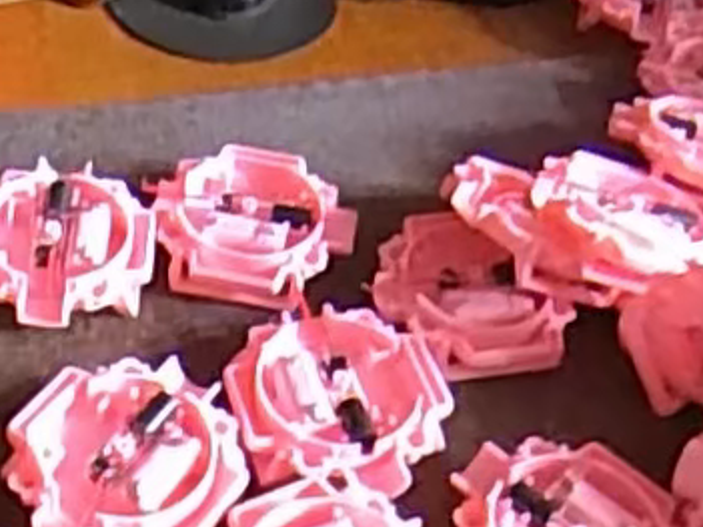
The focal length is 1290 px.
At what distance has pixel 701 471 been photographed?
31.0 cm

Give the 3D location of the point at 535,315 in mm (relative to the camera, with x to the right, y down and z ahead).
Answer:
(48, 14, 344)

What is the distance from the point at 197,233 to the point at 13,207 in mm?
51

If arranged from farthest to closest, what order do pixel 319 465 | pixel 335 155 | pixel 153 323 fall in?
pixel 335 155 → pixel 153 323 → pixel 319 465

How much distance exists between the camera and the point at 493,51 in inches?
18.06

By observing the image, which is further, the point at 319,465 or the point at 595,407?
the point at 595,407

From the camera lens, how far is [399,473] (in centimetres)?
30.9

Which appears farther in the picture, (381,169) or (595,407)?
(381,169)

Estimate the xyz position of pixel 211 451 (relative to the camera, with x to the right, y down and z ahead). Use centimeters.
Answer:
(-3.3, 4.4, 29.9)

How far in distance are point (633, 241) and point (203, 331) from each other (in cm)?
11.4

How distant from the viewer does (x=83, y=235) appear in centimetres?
33.9

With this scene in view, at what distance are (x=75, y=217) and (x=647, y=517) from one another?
163 millimetres

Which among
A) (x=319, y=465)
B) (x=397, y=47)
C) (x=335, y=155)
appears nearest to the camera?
(x=319, y=465)

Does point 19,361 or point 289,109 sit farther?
point 289,109

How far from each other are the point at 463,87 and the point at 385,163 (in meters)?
0.050

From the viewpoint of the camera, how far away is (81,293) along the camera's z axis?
0.327 metres

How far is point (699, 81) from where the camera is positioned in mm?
437

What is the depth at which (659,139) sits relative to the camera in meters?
0.386

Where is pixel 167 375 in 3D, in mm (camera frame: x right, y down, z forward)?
(-45, 27, 313)

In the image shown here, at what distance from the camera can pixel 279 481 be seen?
0.990ft

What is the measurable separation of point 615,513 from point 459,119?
16.5 cm

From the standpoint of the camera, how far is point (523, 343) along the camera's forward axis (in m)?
0.340

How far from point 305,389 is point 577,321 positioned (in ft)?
0.274
